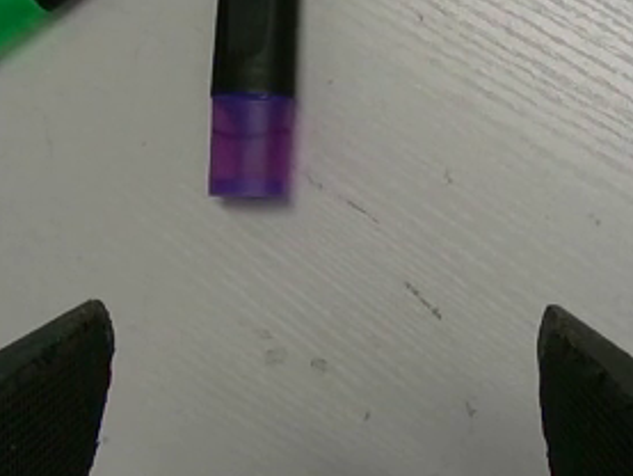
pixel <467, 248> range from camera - 0.28 m.
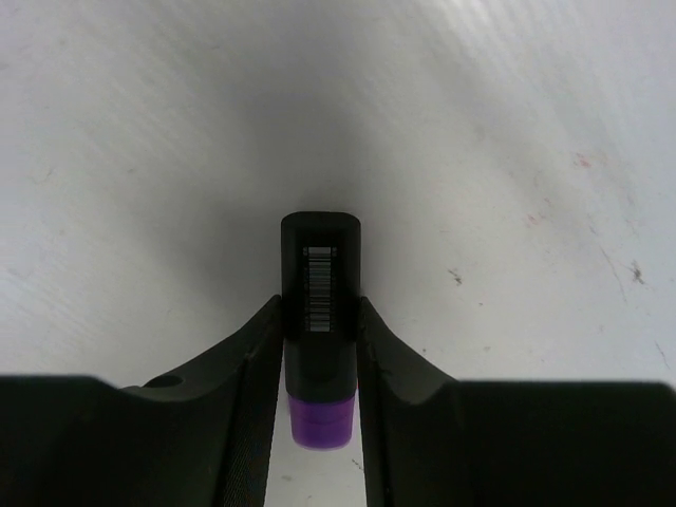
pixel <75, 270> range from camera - 0.14 m.
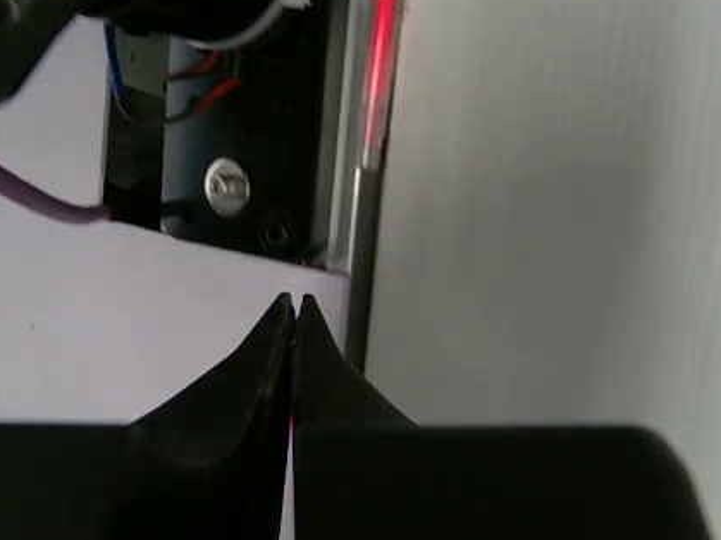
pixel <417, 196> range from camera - 0.20 m.
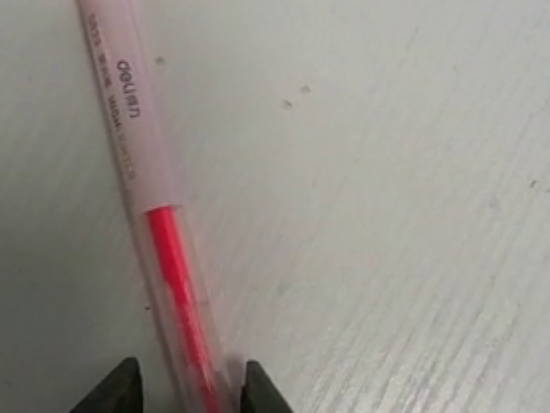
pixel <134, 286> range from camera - 0.15 m.
